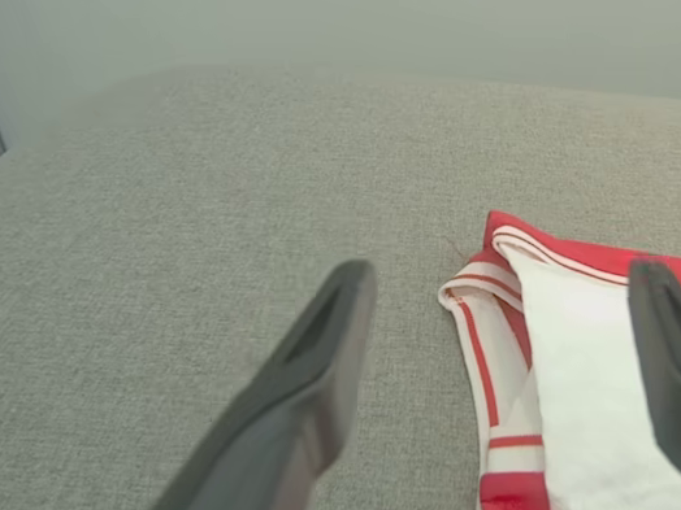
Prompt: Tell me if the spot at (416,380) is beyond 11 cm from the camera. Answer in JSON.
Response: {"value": true}

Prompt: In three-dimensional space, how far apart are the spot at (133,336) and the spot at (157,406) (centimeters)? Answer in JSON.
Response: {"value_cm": 3.9}

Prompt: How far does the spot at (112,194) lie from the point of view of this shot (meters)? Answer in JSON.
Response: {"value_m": 0.369}

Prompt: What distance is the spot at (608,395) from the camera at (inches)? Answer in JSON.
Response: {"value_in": 7.9}

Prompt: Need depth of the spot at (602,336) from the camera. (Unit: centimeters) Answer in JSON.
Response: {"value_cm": 21.4}

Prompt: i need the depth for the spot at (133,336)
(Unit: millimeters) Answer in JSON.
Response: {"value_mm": 278}

